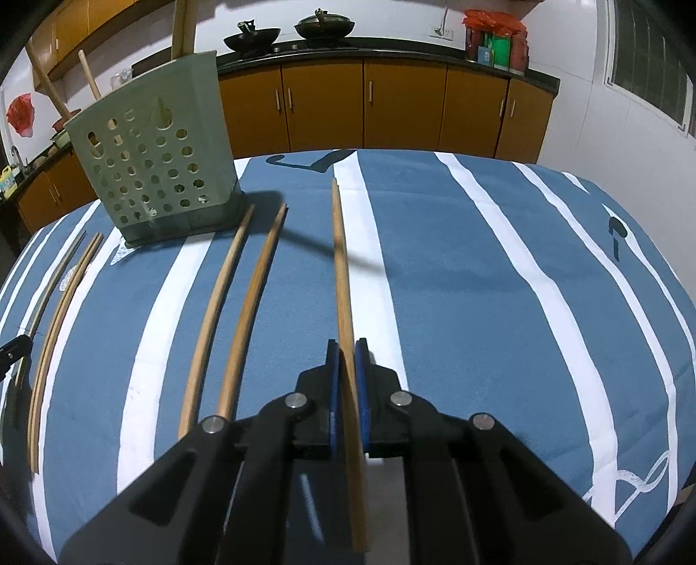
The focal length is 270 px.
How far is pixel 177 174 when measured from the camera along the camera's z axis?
6.20 inches

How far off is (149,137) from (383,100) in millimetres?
1265

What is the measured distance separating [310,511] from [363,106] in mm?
1391

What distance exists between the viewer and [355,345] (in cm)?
12.3

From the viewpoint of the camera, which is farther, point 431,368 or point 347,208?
point 347,208

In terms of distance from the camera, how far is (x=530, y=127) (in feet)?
3.63

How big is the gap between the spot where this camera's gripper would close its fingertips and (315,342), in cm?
2.0

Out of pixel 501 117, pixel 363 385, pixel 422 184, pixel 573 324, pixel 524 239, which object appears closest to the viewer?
pixel 363 385

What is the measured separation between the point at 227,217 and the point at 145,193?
0.252 feet

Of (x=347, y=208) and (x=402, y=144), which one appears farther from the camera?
(x=402, y=144)

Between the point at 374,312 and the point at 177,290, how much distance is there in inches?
5.33

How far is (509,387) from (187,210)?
9.97 inches

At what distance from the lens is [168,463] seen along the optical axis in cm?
4.4

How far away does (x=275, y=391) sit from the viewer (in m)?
0.12

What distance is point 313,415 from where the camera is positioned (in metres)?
0.07

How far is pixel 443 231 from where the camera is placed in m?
0.20

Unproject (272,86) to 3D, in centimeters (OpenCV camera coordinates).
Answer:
(-34.3, -92.0, 96.3)

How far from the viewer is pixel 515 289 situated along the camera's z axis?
0.16 meters

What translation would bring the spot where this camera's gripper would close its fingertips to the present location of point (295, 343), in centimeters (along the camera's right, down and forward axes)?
(-2.8, -0.5, 0.7)

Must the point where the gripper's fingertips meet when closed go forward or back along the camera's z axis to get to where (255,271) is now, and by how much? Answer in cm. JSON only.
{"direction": "forward", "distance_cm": 3.7}

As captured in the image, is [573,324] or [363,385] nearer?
[363,385]

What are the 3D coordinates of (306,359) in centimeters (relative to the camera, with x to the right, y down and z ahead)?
(-2.0, 3.8, 13.0)

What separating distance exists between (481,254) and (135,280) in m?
0.27

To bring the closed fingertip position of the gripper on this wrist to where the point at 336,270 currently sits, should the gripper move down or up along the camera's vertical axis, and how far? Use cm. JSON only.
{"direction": "up", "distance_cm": 4.5}

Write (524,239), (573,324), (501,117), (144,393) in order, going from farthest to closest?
(501,117) > (524,239) > (573,324) > (144,393)

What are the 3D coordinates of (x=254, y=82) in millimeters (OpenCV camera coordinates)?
(-426, -939, 930)

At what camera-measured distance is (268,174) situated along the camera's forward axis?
26.3 cm
